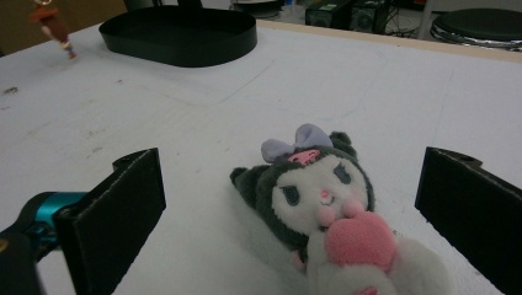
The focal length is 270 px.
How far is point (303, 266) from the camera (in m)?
0.134
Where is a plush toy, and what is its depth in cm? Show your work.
Pixel: (309, 192)
Endpoints: (295, 264), (374, 205)
Size in pixels = sqrt((374 - 295)^2 + (264 - 205)^2) = 99 px
Physical size ≈ 5.0 cm
Depth = focal length * physical size / size in pixels = 270 * 5.0 / 99 = 13.6 cm
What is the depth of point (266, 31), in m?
0.453
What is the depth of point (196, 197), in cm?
20.0
